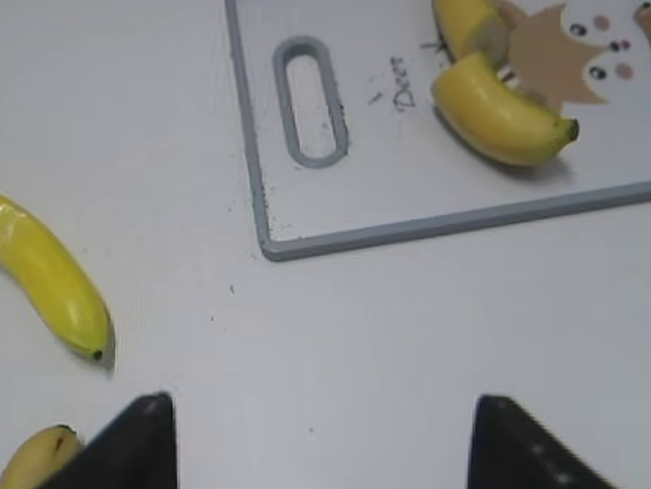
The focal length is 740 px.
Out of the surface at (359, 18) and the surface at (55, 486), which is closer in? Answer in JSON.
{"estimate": "surface at (55, 486)"}
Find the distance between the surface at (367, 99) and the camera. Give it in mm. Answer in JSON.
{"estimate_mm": 497}
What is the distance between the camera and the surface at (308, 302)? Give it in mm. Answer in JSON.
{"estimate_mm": 435}
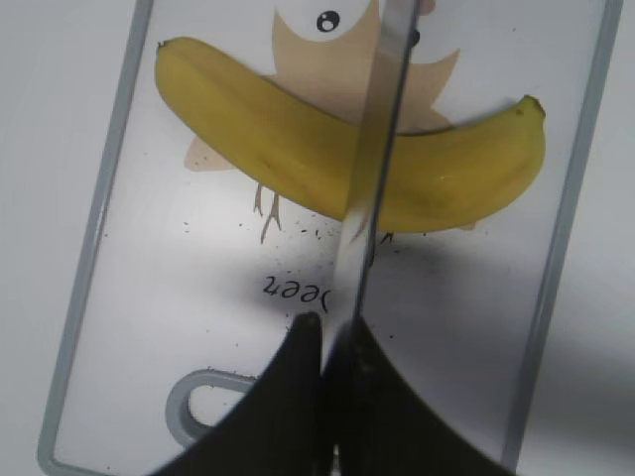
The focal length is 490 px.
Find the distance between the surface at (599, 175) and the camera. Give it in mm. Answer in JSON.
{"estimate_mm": 229}
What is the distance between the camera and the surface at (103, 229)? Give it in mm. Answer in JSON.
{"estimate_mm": 229}
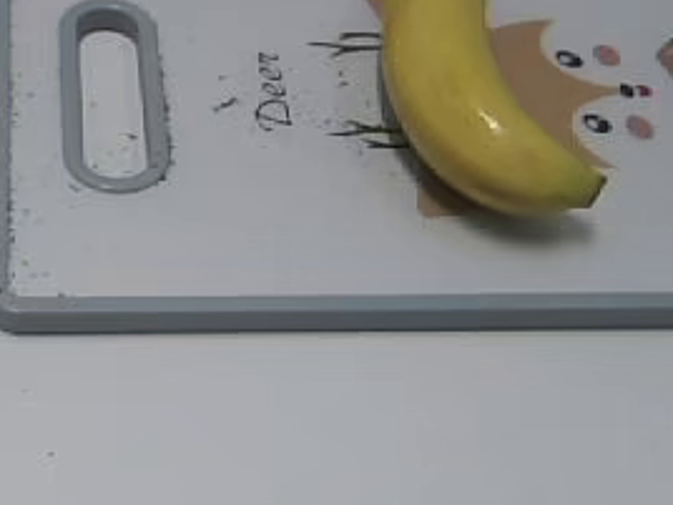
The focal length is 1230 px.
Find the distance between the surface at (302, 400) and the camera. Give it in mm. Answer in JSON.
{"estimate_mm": 400}
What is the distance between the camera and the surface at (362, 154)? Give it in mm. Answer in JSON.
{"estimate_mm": 474}
